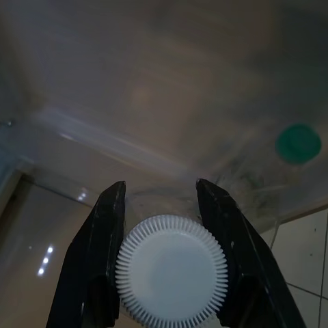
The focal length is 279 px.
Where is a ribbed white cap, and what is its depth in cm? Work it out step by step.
Position in the image: (171, 270)
Edges: (116, 271), (228, 271)
Size in pixels = 228 - 116 = 112 px
Actual size ~ 2.8 cm
Distance = focal length * actual size / size in pixels = 279 * 2.8 / 112 = 7.0 cm
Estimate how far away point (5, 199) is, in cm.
59.4
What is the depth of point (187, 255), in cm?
7.1
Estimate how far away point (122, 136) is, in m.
0.35
